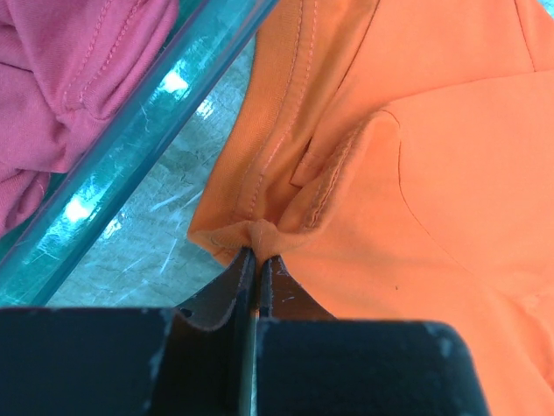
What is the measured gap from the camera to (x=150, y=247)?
0.576ft

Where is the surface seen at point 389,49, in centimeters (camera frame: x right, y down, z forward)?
(5.9, -8.3, 17.9)

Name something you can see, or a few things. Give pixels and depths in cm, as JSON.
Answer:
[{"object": "orange cloth", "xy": [257, 233], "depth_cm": 14.8}]

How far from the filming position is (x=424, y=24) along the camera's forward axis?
0.181 m

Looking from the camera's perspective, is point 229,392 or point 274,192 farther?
point 274,192

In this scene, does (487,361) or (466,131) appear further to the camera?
(487,361)

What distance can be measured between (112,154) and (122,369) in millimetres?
71

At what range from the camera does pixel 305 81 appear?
0.173 m

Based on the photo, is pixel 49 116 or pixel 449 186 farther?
pixel 449 186

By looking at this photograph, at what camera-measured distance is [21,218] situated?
0.133 m

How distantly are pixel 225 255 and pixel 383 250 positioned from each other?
0.302ft

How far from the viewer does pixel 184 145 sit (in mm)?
170

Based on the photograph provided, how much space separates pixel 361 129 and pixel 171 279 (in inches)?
5.06

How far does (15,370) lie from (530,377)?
13.26 inches

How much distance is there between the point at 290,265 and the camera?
179mm

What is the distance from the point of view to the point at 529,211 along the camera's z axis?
223mm

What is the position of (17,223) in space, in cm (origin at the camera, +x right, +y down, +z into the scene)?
(-10.2, 0.6, 13.3)

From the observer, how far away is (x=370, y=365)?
0.101ft
